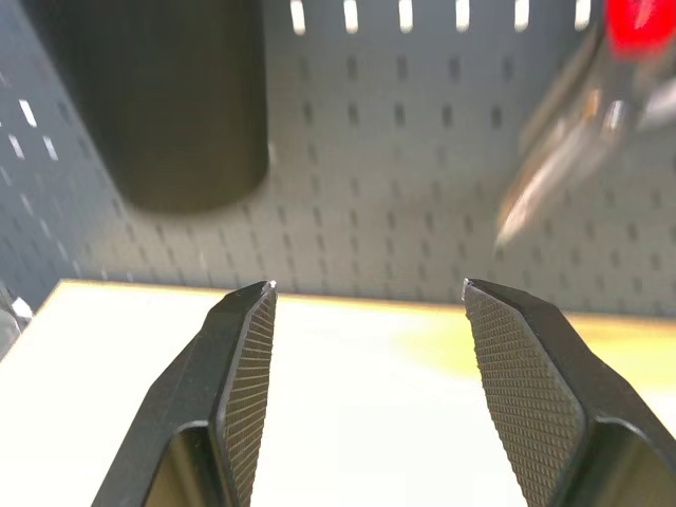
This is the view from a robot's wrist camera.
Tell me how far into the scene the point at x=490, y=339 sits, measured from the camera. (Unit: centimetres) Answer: 9.3 cm
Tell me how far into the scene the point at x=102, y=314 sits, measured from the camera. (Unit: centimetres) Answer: 34.7 cm
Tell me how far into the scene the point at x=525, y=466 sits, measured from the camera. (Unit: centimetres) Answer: 7.6 cm
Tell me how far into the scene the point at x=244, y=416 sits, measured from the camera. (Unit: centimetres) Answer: 7.1 cm
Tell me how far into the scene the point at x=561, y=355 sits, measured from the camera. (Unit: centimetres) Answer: 6.8 cm
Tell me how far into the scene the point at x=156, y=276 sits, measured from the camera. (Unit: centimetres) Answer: 35.8 cm
